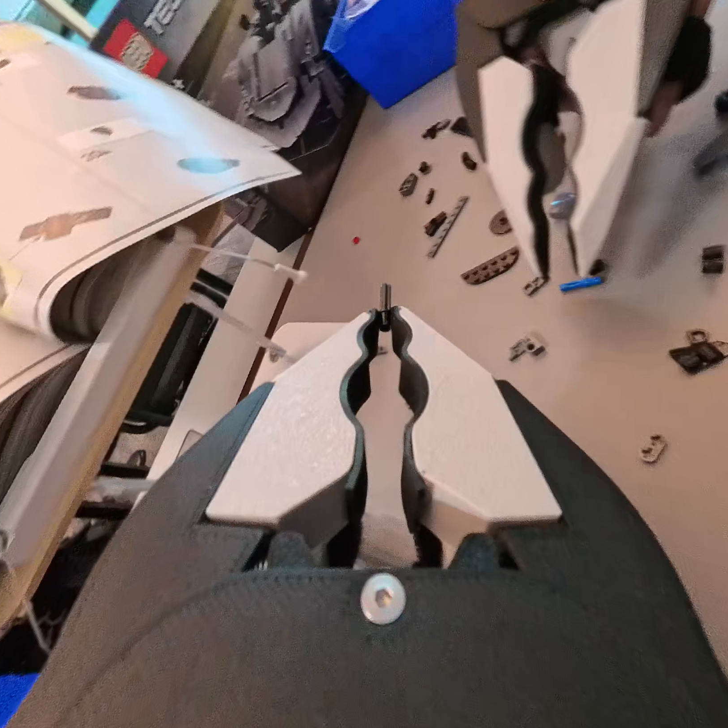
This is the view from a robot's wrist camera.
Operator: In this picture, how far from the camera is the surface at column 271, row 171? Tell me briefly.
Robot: Close to 11 inches.
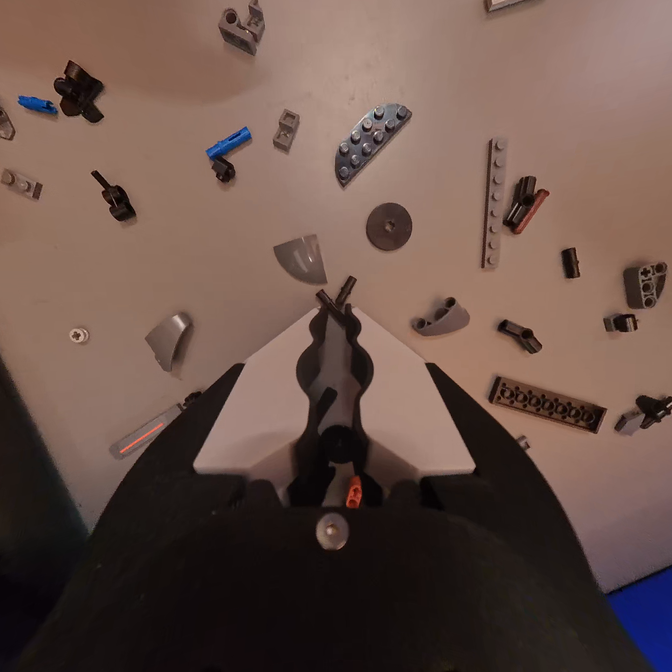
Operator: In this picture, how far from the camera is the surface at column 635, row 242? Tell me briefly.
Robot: Close to 6 inches.
